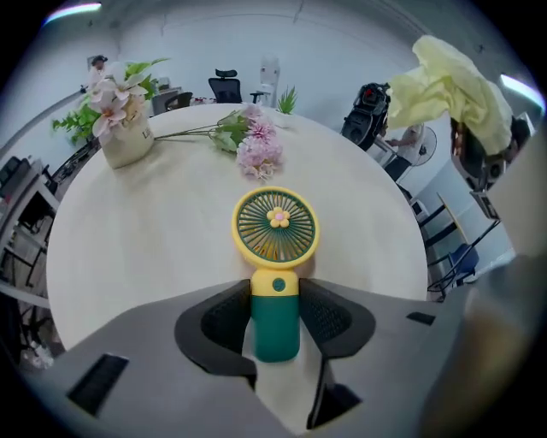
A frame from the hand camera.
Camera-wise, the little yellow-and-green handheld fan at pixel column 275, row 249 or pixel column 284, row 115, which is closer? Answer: The little yellow-and-green handheld fan at pixel column 275, row 249.
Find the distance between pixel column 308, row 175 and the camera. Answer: 23.4 cm.
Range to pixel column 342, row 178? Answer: 25.9 cm.
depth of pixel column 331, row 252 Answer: 15.3 cm.
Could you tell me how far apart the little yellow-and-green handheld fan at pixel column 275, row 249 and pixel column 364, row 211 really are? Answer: 20.7 cm.
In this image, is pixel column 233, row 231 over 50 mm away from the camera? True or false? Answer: True.
